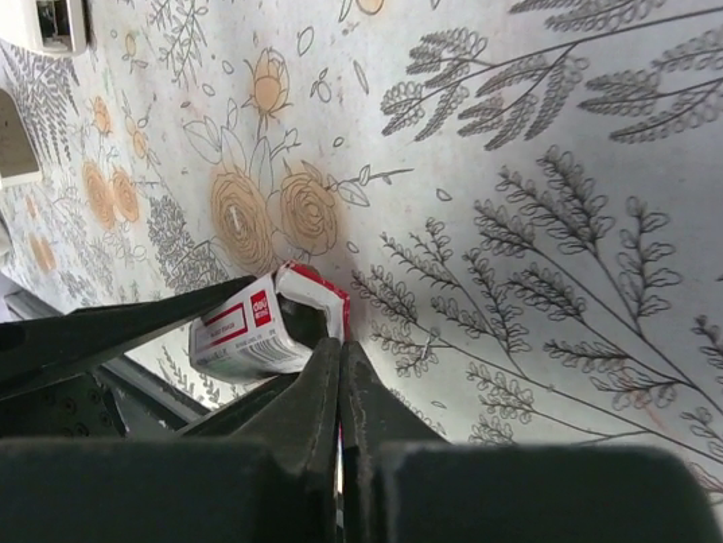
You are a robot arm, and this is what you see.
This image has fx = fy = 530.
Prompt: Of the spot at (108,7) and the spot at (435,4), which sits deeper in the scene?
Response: the spot at (108,7)

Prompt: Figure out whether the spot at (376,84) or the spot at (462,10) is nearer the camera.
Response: the spot at (462,10)

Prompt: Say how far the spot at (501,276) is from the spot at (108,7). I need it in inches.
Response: 7.7 in

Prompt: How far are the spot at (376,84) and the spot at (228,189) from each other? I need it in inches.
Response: 3.3 in

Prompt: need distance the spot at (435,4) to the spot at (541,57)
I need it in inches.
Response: 1.0 in

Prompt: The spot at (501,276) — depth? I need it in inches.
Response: 4.7 in

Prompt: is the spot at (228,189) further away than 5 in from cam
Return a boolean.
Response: true

